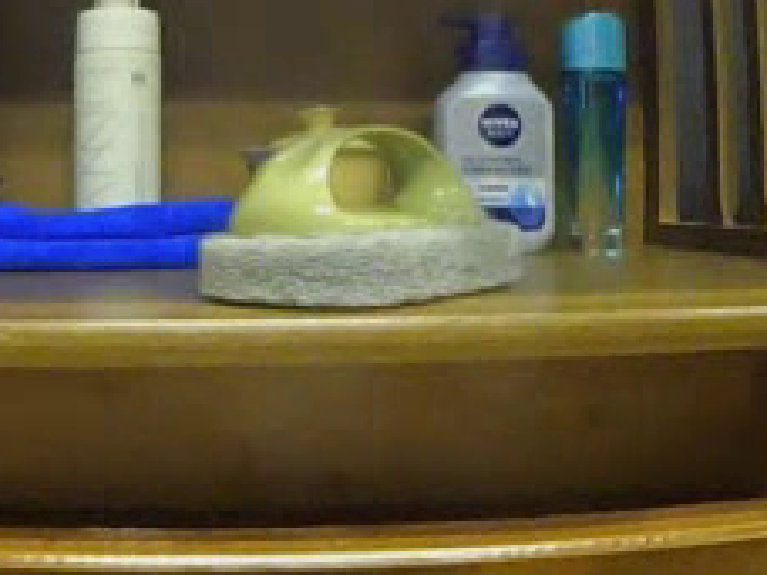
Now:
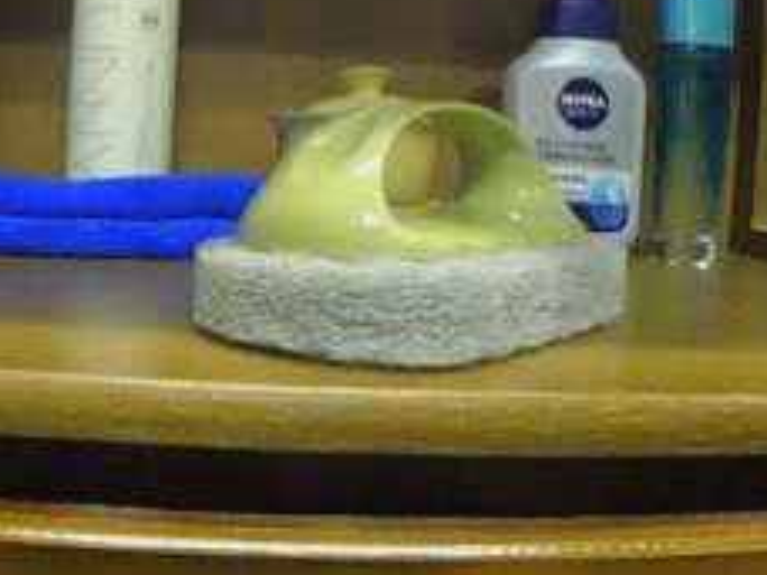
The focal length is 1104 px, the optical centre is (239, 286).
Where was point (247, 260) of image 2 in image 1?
[234, 243]
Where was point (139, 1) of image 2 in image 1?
[128, 62]
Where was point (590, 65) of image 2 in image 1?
[504, 93]
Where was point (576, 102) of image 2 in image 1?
[494, 124]
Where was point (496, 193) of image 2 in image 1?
[418, 193]
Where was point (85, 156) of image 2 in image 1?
[92, 192]
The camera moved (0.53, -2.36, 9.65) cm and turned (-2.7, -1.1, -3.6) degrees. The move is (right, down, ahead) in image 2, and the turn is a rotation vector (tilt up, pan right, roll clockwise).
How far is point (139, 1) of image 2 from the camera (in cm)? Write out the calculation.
Match in image 1: (128, 62)
Lens distortion: too large to triangulate
Estimated depth ≈ 42.7 cm
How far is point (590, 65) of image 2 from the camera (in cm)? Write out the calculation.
Match in image 1: (504, 93)
Lens distortion: too large to triangulate
Estimated depth ≈ 44.1 cm
